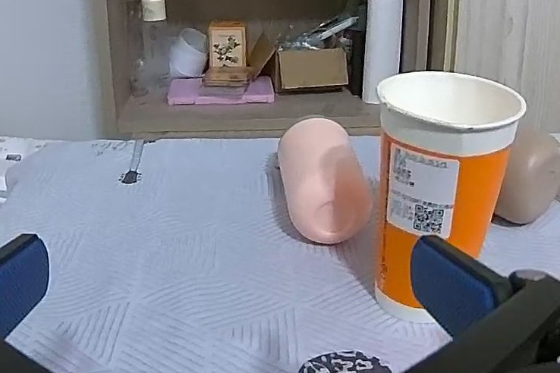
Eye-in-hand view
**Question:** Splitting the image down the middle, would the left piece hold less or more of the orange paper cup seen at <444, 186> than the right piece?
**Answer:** less

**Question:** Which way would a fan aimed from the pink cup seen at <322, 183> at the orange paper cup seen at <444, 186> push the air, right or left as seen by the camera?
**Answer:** right

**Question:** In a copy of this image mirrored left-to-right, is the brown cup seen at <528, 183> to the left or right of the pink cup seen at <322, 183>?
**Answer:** left

